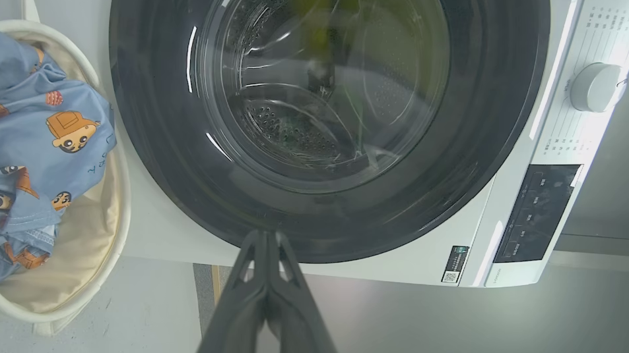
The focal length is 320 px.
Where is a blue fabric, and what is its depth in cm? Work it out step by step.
Location: (29, 138)
Endpoints: (1, 33), (53, 245)
Size in pixels = √((53 - 1)² + (245 - 33)²) = 218 px
Real size ≈ 20.7 cm
Distance = focal length · real size / size in pixels = 320 · 20.7 / 218 = 30.4 cm
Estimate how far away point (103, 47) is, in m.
0.418
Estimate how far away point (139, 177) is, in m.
0.504
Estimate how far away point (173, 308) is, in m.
1.231
